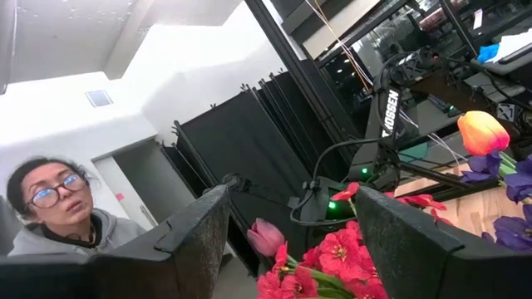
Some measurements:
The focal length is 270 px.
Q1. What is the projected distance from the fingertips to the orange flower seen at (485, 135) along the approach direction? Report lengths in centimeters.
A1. 13.3cm.

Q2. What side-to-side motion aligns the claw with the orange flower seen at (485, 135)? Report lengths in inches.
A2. 7.1in to the right.

